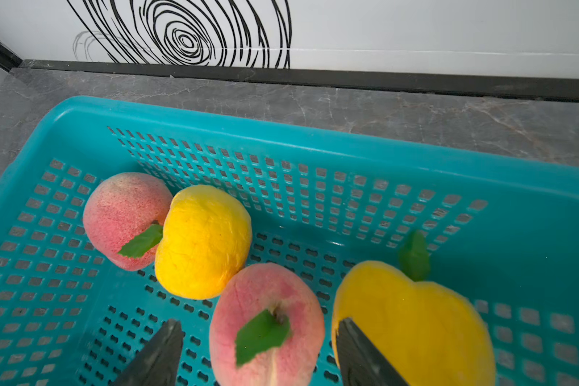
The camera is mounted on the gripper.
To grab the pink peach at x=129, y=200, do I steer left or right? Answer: left
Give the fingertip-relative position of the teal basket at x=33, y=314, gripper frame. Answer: 7 in left, 4 in down, 2 in forward
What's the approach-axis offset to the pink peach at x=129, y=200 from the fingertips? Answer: 4 in
